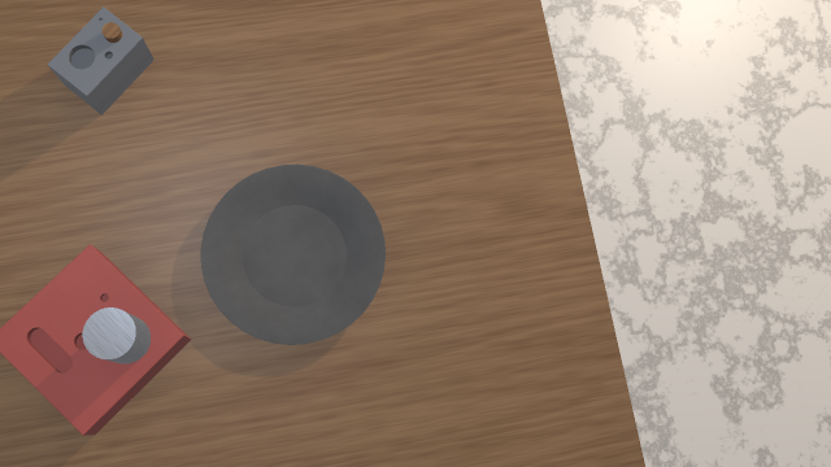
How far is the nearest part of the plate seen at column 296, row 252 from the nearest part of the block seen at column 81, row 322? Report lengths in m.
about 0.04 m
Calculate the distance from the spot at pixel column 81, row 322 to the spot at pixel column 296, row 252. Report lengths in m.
about 0.24 m
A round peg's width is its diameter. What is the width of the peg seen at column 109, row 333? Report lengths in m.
about 0.05 m
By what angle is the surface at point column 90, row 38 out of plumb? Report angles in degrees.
about 89 deg
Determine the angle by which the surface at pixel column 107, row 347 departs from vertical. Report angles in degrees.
about 90 deg
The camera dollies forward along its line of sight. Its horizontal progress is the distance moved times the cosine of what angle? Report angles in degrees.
about 77 deg
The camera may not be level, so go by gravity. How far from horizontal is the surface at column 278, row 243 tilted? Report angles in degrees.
about 0 deg
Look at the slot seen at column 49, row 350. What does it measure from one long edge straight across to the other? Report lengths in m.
about 0.02 m
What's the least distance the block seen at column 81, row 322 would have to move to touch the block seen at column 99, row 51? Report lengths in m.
about 0.16 m
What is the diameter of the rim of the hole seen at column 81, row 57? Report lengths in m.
about 0.03 m
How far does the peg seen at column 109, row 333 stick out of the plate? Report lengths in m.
about 0.07 m
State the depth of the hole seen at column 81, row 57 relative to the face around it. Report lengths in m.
about 0.01 m
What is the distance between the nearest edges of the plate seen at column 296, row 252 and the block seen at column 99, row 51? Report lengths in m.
about 0.18 m
